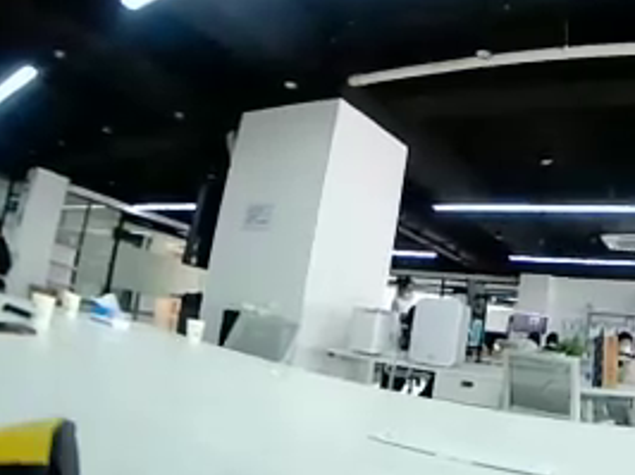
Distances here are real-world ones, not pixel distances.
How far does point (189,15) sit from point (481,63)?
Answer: roughly 2.10 meters
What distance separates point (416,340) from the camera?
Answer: About 2.92 meters.
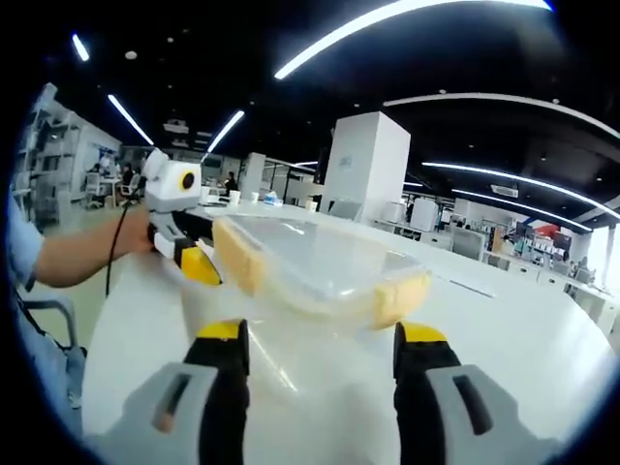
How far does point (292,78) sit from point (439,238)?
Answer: roughly 3.22 meters
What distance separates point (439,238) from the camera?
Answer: About 2.17 meters.
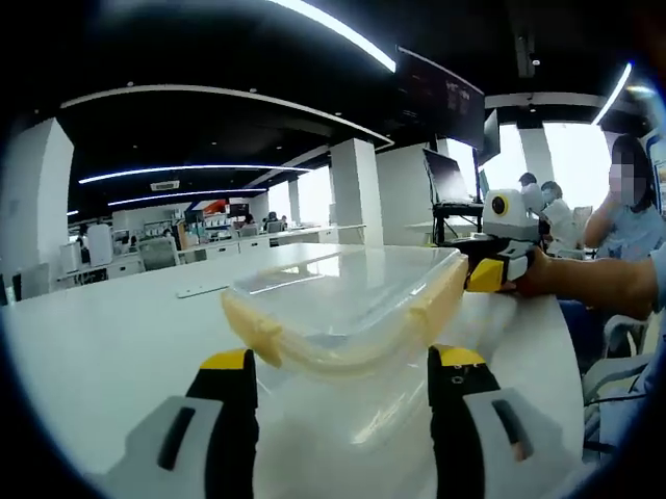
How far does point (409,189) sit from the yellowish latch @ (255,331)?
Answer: roughly 4.95 meters
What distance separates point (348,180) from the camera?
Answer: About 4.40 meters.
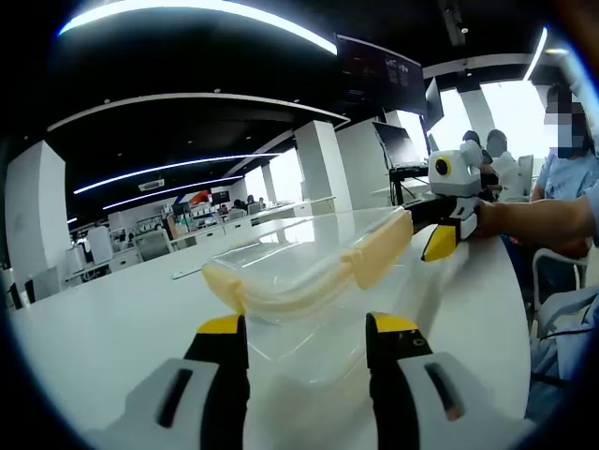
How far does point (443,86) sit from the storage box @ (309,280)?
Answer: roughly 5.12 meters
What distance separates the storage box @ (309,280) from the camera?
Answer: About 0.09 meters.
